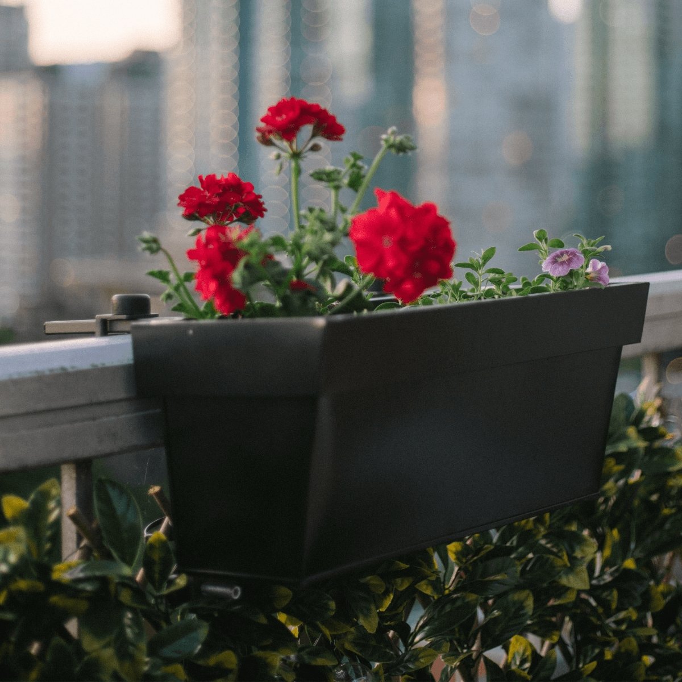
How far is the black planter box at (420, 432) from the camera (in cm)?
169.9
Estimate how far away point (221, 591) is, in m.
1.71
